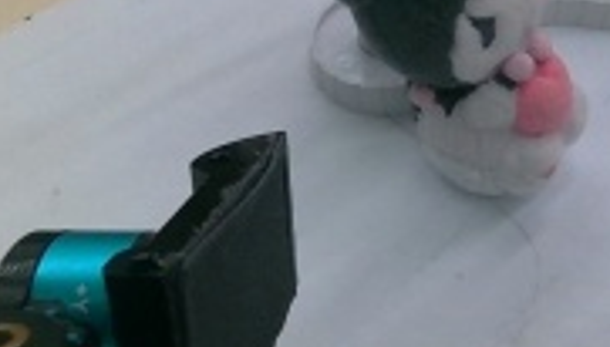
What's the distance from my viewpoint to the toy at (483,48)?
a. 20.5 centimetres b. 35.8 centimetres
a. 20.5 centimetres
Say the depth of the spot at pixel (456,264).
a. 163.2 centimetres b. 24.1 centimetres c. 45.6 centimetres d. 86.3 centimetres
b. 24.1 centimetres
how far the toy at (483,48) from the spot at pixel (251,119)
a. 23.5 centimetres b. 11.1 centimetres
b. 11.1 centimetres
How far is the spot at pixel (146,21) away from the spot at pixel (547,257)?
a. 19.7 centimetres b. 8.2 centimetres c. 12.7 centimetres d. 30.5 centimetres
a. 19.7 centimetres
